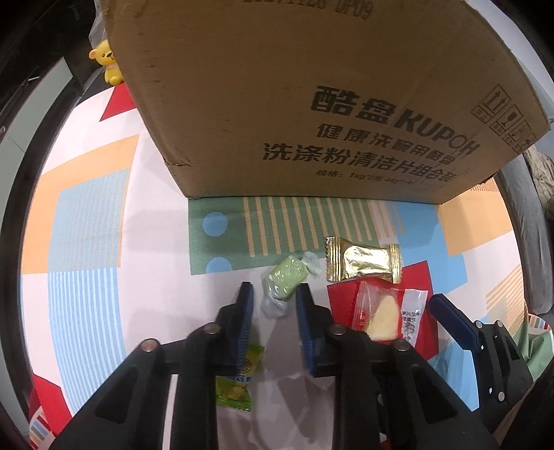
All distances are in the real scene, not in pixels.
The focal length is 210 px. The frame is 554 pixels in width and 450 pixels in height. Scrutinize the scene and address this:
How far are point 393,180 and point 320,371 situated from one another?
11.9 centimetres

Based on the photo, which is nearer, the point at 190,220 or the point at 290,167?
the point at 290,167

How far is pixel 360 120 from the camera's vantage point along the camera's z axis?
72 mm

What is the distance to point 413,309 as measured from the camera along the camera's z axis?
119 millimetres

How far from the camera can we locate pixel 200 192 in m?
0.131

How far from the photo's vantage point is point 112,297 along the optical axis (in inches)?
4.55

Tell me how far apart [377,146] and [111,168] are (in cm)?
20.7

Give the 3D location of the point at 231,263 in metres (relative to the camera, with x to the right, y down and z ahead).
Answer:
(-0.027, 0.018, 0.132)

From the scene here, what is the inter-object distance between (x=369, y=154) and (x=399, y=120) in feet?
0.091

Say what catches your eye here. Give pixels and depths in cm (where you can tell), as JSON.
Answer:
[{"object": "green candy", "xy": [286, 280], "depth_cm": 12.7}, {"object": "yellow-green snack packet", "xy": [239, 381], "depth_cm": 9.9}, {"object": "yellow bear toy", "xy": [107, 62]}]

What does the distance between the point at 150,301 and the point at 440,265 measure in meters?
0.234

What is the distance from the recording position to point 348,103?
6.4cm

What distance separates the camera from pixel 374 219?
5.98 inches

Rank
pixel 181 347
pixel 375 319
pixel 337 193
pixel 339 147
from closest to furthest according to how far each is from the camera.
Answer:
pixel 181 347 < pixel 339 147 < pixel 375 319 < pixel 337 193

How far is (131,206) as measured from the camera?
137 millimetres

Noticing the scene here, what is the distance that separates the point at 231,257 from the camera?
13.3 centimetres

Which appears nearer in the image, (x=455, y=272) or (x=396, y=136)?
(x=396, y=136)

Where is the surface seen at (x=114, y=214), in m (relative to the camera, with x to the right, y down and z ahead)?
(-0.127, -0.017, 0.133)
